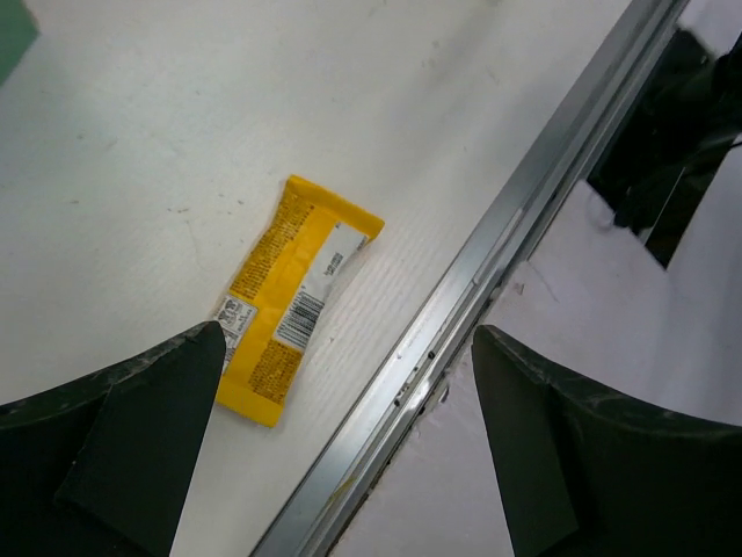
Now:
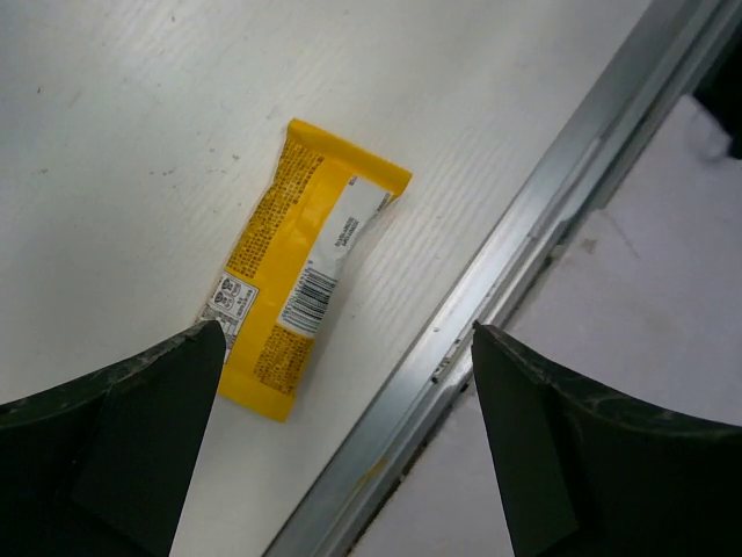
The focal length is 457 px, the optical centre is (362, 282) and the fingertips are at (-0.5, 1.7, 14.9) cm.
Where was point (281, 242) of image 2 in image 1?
[279, 270]
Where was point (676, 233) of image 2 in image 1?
[584, 283]
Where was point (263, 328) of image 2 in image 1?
[260, 342]
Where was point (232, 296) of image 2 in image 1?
[234, 314]
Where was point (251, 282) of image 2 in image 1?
[251, 303]
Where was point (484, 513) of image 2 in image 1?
[444, 525]
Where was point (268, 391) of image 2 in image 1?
[260, 399]
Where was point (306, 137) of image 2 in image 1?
[301, 189]
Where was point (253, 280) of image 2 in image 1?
[253, 301]
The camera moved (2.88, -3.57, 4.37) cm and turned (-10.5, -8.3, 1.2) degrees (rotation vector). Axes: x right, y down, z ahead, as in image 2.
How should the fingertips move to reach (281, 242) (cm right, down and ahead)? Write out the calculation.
Same point in image 1: (279, 270)
Lens distortion: small
Without the rotation = (279, 270) rotated by (10.5, 8.3, -1.2) degrees = (344, 187)
Parallax in x = 344 − 281 = 63 px
Pixels from centre = 344 − 362 = -18 px
Depth = (focal length × move right − pixels from centre × move ahead) / parallax = (457 × 2.88 − (-18) × 4.37) / 63 = (1316.16 − (-78.66)) / 63 = 1394.82 / 63 = 22.1 cm
Right of the camera = (x − centre x) × depth / focal length = (281 − 362) × 22.1 / 457 = -3.9 cm
Down from the camera = (y − centre y) × depth / focal length = (242 − 282) × 22.1 / 457 = -1.9 cm
Offset = (right, down, depth) − fingertips = (-3.9, -1.9, 22.1) − (-0.5, 1.7, 14.9) = (-3.4, -3.6, 7.2) cm
Between the fingers? no
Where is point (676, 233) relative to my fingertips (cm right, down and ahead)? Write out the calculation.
Same point in image 1: (584, 283)
Lens distortion: small
Without the rotation = (584, 283) rotated by (10.5, 8.3, -1.2) degrees = (677, 189)
Parallax in y = 189 − 233 = -44 px
Pixels from centre = 189 − 282 = -93 px
Depth = (focal length × move down − pixels from centre × move ahead) / parallax = (457 × (-3.57) − (-93) × 4.37) / (-44) = (-1631.49 − (-406.41)) / (-44) = -1225.08 / (-44) = 27.8 cm
Right of the camera ≈ 19.4 cm
Down from the camera ≈ -3.0 cm
Offset = (right, down, depth) − fingertips = (19.4, -3.0, 27.8) − (-0.5, 1.7, 14.9) = (19.9, -4.7, 12.9) cm
Between the fingers? no
